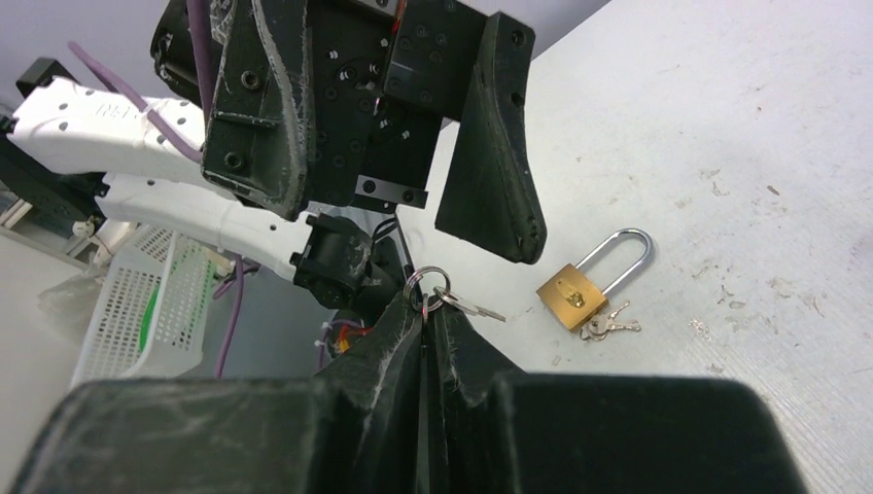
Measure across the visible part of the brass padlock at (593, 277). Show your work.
Real size ≈ 11.7 cm
Edges: (554, 313), (645, 232)
Size in pixels = √((645 − 554)² + (313 − 232)²) = 122 px
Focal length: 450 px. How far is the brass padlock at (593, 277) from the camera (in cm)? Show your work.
Distance from the camera = focal length × real size ÷ size in pixels = 450 × 11.7 ÷ 122 = 43.2 cm
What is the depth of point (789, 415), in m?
0.304
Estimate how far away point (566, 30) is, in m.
0.690
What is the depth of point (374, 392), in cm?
6.8
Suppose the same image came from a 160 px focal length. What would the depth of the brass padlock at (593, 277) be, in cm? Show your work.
Distance from the camera = focal length × real size ÷ size in pixels = 160 × 11.7 ÷ 122 = 15.3 cm
